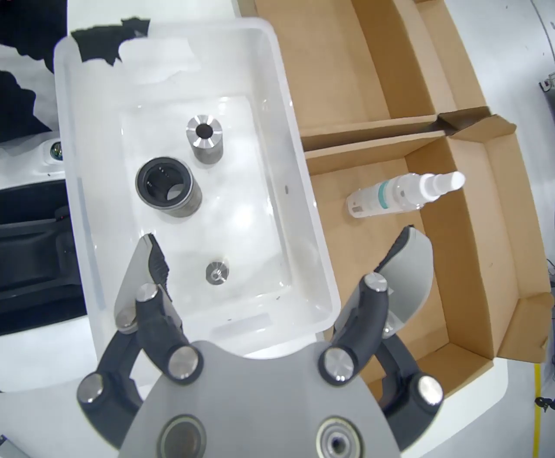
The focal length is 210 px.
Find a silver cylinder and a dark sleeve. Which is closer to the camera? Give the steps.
Silver cylinder: pixel (205, 138), depth ~ 22.1 cm
Dark sleeve: pixel (168, 186), depth ~ 24.9 cm
Depths: 22.1 < 24.9
Answer: silver cylinder
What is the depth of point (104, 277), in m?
0.17
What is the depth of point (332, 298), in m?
0.18
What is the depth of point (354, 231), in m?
0.29
